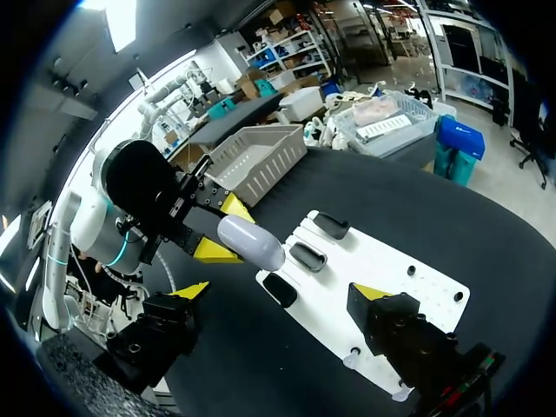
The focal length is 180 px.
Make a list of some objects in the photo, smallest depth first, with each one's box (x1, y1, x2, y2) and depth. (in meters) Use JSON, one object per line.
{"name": "white perforated board", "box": [275, 211, 470, 394], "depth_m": 0.222}
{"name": "clear plastic bin", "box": [333, 91, 438, 157], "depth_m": 0.452}
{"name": "gray plastic basket", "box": [206, 125, 307, 207], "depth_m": 0.591}
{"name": "white plastic box", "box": [280, 86, 323, 122], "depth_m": 1.428}
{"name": "cardboard box", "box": [279, 76, 320, 96], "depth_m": 2.226}
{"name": "white plastic box", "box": [268, 70, 295, 90], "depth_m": 2.236}
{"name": "cardboard box", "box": [165, 130, 178, 145], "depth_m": 2.667}
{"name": "cardboard box", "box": [236, 67, 267, 99], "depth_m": 2.713}

